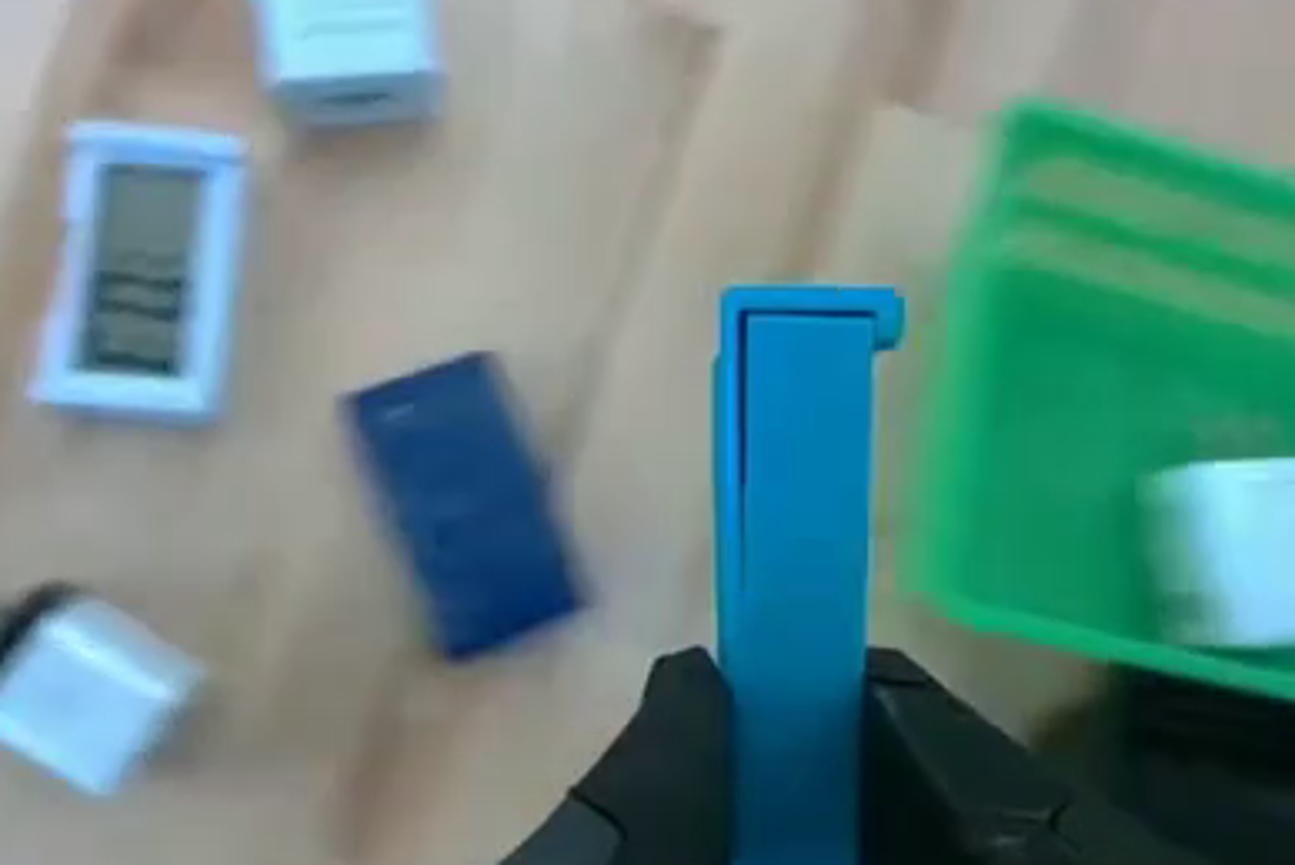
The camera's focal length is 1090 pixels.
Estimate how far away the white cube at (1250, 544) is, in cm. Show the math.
True size ≈ 4.4 cm
Endpoints: (1242, 460), (1262, 649)
Apparent size = √((1262 − 1242)² + (649 − 460)²) = 190 px
Distance = focal length × true size ÷ apparent size = 1090 × 4.4 ÷ 190 = 25.2 cm
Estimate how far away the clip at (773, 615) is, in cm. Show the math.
True size ≈ 1.3 cm
Endpoints: (720, 612), (867, 621)
Apparent size = √((867 − 720)² + (621 − 612)²) = 147 px
Distance = focal length × true size ÷ apparent size = 1090 × 1.3 ÷ 147 = 9.6 cm
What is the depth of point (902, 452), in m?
0.268
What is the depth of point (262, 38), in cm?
25.3
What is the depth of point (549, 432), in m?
0.253
